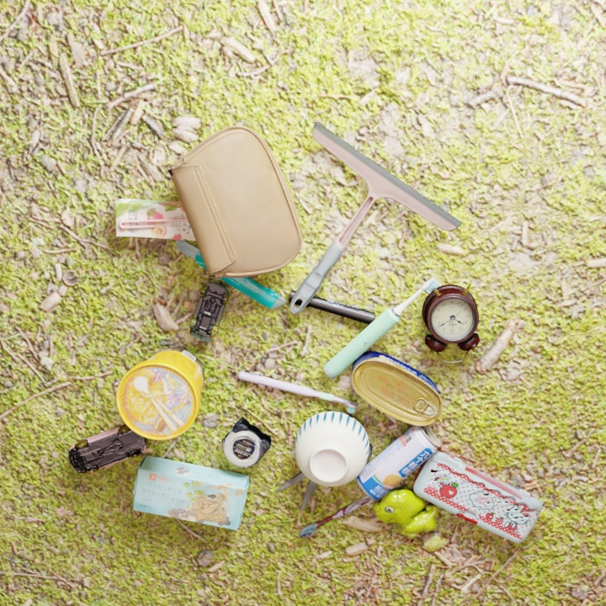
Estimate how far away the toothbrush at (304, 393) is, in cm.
119.3
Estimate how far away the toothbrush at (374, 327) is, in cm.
113.8
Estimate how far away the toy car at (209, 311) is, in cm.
115.4
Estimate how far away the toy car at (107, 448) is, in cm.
122.2
